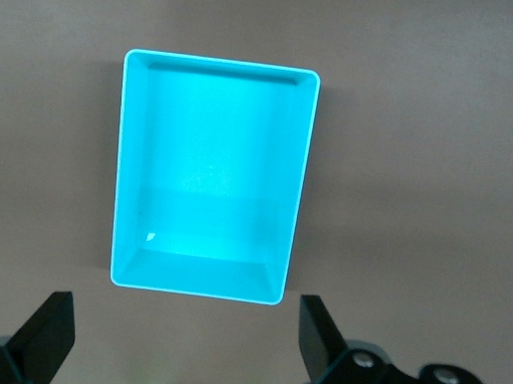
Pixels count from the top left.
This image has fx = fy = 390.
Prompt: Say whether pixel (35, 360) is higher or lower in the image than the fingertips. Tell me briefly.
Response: In the image, pixel (35, 360) appears lower than the fingertips.

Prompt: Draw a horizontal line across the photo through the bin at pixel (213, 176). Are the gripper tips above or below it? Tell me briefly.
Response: The gripper tips appear below the bin at pixel (213, 176) in the photo.

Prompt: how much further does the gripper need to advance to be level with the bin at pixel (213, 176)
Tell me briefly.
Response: Something like 17.0 inches.

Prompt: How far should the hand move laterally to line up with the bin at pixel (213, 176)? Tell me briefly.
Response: 0.5 inches right, roughly.

